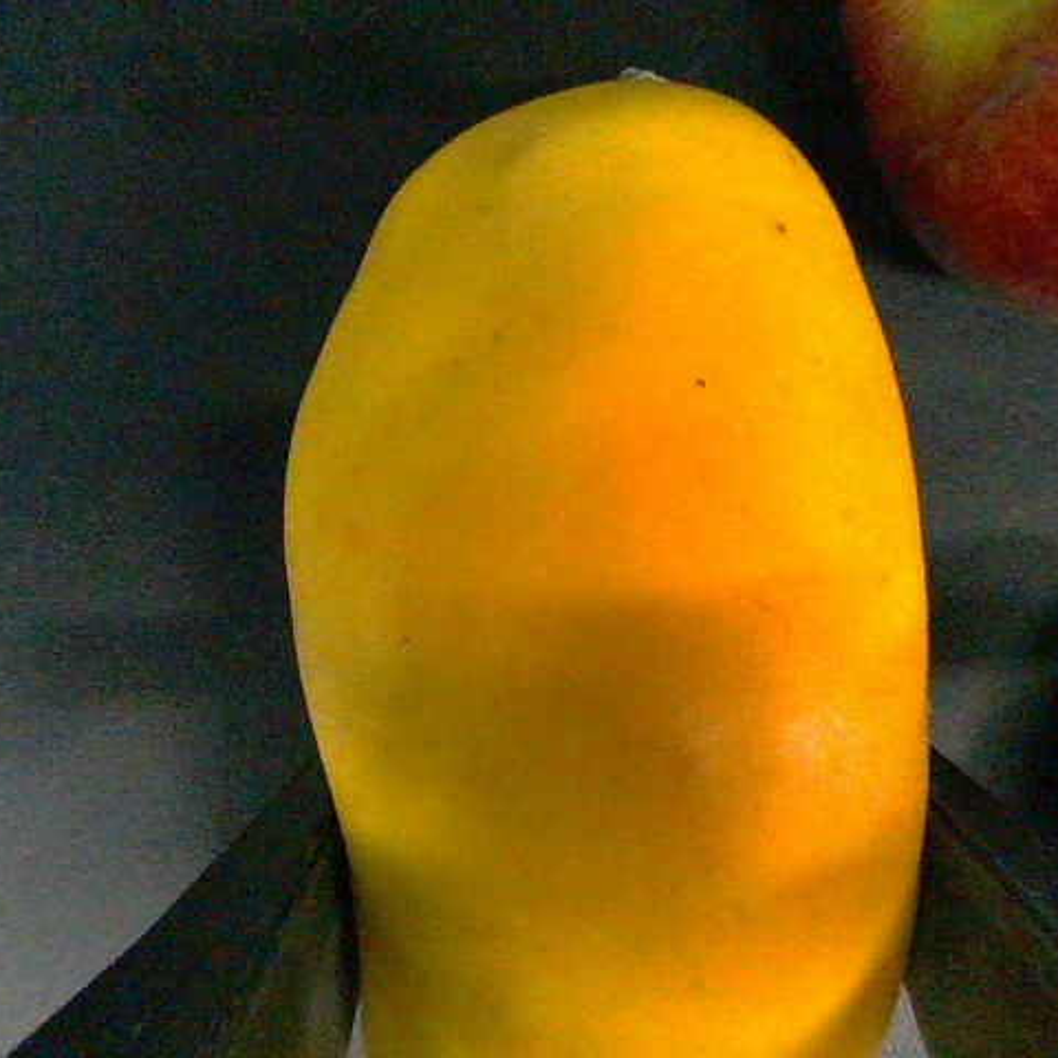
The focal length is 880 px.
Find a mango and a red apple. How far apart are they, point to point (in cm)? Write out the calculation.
Mango: pixel (618, 574), depth ≈ 6.7 cm
Red apple: pixel (1048, 144), depth ≈ 8.3 cm
Gap across the image ≈ 5.9 cm
Depth gap = 8.3 - 6.7 = 1.6 cm
Total distance = √(gap across the image² + depth gap²) = √(5.9² + 1.6²) = 6.1 cm
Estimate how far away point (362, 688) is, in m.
0.07
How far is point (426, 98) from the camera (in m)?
0.14
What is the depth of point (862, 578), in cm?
7.0
